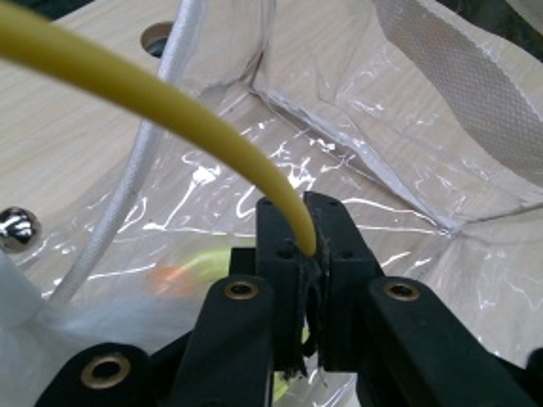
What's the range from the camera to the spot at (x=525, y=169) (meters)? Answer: Relative to the camera, the spot at (x=525, y=169) sits at a depth of 0.151 m.
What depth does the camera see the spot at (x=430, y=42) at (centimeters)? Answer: The spot at (x=430, y=42) sits 16.5 cm from the camera.
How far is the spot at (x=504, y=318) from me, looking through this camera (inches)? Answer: The z-distance from the camera to the spot at (x=504, y=318) is 10.8 in.
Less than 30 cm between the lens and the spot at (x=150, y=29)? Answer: no
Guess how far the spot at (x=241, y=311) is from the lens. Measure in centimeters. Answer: The depth of the spot at (x=241, y=311) is 6.8 cm.
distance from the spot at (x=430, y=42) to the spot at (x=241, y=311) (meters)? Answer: Between the spot at (x=430, y=42) and the spot at (x=241, y=311), the distance is 0.144 m.
